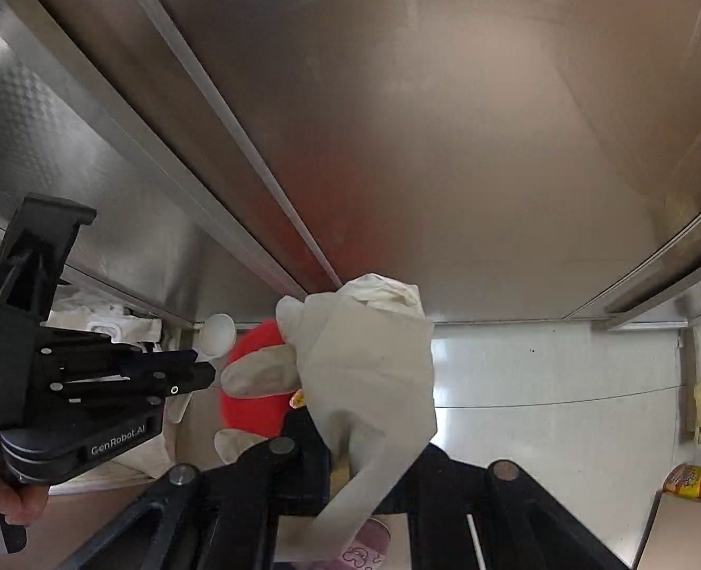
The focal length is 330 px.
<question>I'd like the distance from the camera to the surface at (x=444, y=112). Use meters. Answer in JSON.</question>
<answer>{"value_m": 0.123}</answer>
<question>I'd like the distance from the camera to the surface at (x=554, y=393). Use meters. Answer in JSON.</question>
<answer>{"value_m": 0.494}</answer>
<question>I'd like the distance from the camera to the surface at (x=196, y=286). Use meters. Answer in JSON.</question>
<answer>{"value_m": 0.373}</answer>
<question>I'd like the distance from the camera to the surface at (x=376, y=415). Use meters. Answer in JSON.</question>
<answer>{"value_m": 0.080}</answer>
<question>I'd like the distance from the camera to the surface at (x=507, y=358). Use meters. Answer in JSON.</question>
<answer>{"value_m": 0.532}</answer>
